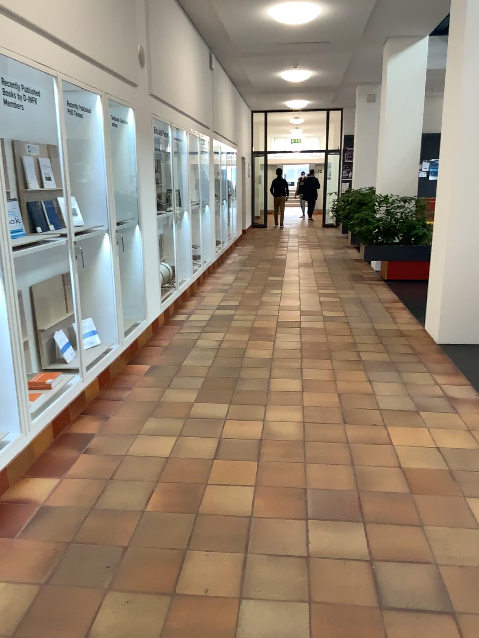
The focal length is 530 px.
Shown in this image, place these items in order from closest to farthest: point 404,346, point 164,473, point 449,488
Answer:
point 449,488
point 164,473
point 404,346

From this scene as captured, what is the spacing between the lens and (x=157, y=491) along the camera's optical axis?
8.65 ft

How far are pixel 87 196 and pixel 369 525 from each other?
10.1 ft

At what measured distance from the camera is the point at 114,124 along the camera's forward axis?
452 centimetres

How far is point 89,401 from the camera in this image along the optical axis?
368 centimetres

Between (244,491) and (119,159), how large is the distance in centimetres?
319

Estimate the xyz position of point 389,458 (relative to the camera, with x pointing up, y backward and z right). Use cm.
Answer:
(-80, -290, 83)

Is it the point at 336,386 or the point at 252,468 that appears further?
the point at 336,386

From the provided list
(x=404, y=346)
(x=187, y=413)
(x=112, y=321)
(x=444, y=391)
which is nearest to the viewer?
(x=187, y=413)

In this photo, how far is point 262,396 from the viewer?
12.5ft

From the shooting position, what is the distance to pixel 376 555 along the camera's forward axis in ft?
7.07

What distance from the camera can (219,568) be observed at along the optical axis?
6.88 feet

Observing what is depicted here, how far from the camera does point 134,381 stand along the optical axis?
4094 mm

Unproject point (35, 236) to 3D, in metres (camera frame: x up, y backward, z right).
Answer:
(0.45, -3.19, -1.22)

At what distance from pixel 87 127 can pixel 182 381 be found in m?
2.06

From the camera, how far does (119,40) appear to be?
422cm

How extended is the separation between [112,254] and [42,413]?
67.2 inches

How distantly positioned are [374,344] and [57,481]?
313cm

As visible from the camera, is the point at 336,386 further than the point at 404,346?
No

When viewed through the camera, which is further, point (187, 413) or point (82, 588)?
point (187, 413)

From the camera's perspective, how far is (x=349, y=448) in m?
3.02

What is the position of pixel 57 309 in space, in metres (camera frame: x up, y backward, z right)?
(0.02, -3.80, -1.30)

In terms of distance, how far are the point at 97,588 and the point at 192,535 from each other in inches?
17.6
